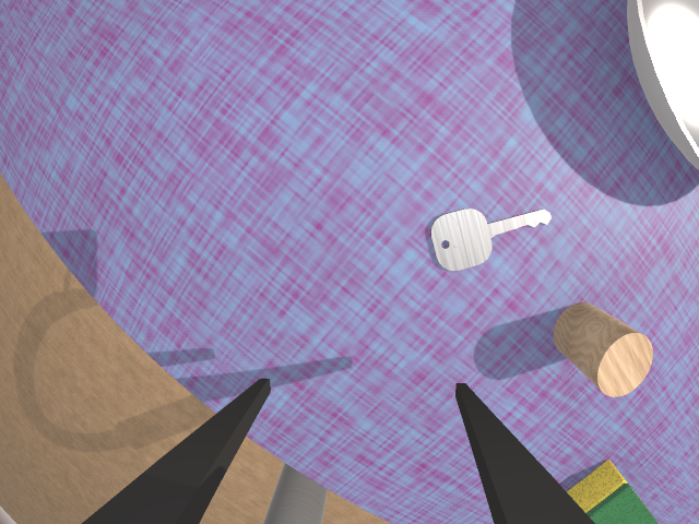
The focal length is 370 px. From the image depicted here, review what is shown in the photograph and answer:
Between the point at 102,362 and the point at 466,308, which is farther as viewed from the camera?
the point at 102,362

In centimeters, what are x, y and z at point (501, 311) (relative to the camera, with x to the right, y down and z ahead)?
(7.7, 2.5, 17.6)

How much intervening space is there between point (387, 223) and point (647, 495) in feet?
1.01

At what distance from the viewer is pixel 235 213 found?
0.18m

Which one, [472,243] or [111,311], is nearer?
[472,243]

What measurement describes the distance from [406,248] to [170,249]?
0.412 feet

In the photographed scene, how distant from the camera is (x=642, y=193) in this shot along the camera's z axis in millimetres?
156

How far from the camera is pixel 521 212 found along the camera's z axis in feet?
0.55

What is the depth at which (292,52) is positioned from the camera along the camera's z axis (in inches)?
6.44

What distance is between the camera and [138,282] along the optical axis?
0.19 meters

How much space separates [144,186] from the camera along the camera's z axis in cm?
18.3

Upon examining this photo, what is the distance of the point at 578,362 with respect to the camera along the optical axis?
147 millimetres

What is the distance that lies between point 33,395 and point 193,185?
224.7 cm

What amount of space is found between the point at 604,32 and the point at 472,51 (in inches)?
3.29

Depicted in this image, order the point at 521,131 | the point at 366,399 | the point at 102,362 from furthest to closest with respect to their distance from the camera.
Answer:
the point at 102,362, the point at 366,399, the point at 521,131

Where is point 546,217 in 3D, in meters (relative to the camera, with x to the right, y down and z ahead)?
(0.096, -0.022, 0.163)

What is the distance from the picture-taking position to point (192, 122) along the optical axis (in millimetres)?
174

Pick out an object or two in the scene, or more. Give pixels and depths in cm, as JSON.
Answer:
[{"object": "key", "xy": [474, 235], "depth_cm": 16.8}, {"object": "sponge", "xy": [609, 498], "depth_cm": 15.9}, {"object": "cylinder", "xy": [603, 348], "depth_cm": 12.8}]
